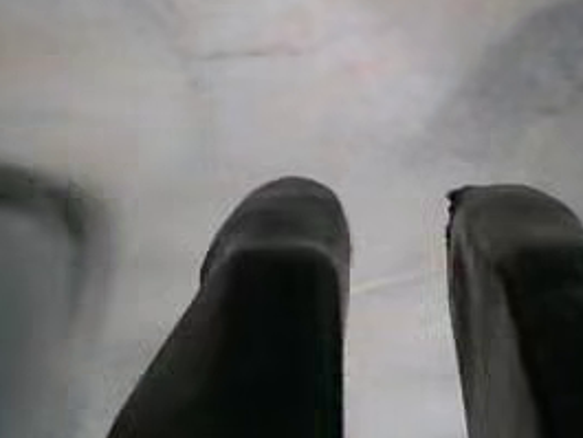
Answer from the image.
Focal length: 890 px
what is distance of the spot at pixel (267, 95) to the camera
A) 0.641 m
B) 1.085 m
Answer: A
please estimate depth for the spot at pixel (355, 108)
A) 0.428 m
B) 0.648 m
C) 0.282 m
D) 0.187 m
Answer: B
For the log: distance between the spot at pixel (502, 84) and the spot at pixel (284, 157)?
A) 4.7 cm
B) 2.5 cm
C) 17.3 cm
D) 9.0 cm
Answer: C
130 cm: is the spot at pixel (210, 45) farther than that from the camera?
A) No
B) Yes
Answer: A
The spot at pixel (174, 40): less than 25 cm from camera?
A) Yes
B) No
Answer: B
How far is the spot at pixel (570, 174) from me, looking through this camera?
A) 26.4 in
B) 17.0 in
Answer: A
